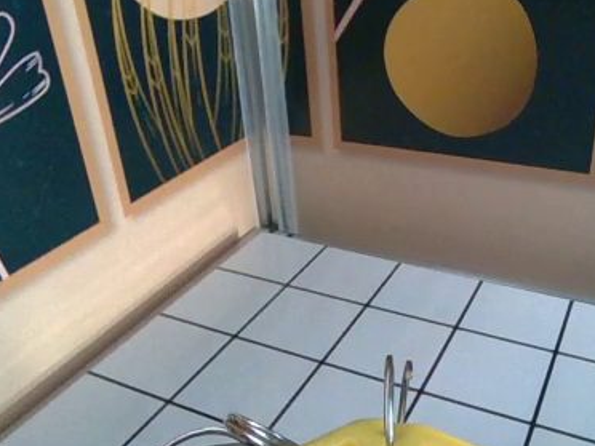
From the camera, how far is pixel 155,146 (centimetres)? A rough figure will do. Around 70 centimetres.
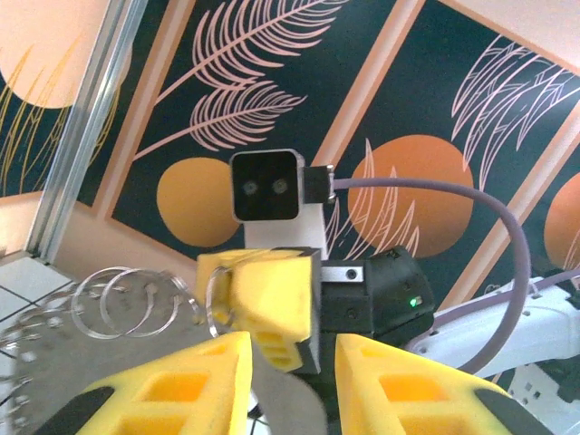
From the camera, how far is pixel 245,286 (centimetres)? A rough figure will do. Around 12 centimetres.
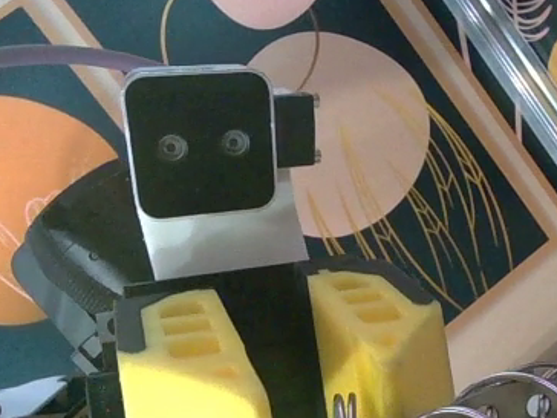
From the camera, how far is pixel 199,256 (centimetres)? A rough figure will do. Around 19 centimetres.
